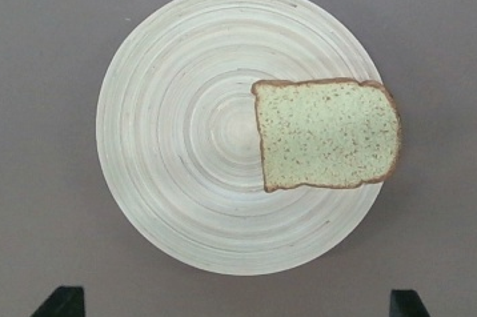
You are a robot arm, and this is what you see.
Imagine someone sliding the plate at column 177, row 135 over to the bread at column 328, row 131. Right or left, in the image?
right
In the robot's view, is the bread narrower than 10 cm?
No
